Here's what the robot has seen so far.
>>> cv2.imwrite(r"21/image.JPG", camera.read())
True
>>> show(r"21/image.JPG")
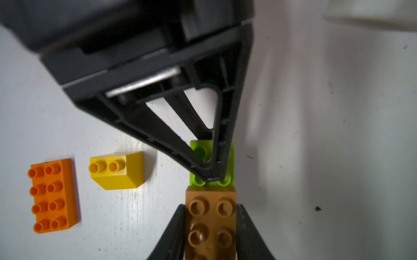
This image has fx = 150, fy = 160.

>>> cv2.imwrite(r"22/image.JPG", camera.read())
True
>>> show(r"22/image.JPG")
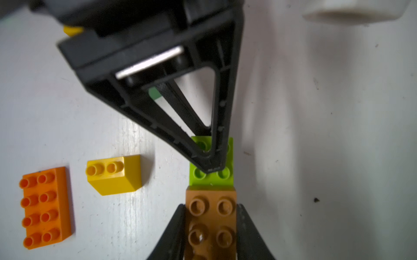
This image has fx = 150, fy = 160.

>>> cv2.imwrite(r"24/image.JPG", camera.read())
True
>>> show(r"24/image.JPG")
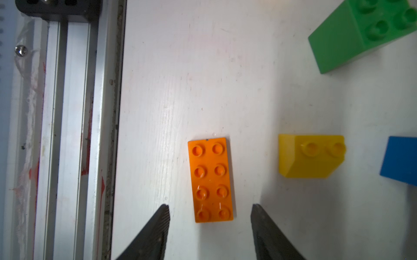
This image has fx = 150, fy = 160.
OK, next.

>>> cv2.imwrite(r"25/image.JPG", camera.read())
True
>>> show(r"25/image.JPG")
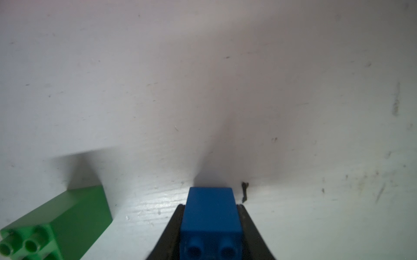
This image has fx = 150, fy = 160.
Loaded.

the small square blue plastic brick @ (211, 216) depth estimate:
7.8 cm
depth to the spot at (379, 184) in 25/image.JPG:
10.9 cm
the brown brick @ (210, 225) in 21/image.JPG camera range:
8.5 cm
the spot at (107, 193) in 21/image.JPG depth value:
14.8 cm
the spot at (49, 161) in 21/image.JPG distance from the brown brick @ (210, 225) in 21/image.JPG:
18.0 cm
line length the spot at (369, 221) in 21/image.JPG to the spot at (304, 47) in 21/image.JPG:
16.8 cm
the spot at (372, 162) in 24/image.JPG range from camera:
12.1 cm
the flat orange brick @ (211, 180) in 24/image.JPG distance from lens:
12.1 cm
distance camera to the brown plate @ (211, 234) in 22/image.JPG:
8.3 cm
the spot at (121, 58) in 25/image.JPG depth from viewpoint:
9.8 cm
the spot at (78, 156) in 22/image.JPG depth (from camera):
14.9 cm
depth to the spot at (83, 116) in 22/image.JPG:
15.2 cm
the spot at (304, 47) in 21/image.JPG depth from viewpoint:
14.4 cm
